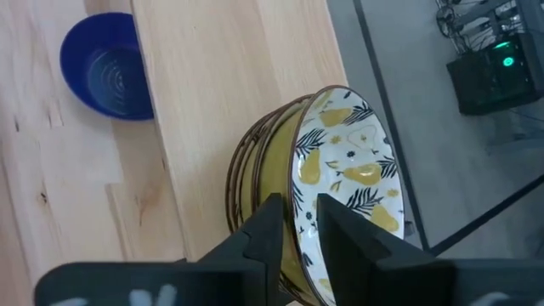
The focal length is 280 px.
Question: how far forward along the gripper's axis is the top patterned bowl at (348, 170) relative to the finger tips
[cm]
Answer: 7.3

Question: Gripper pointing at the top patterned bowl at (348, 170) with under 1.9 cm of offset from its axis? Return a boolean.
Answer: false

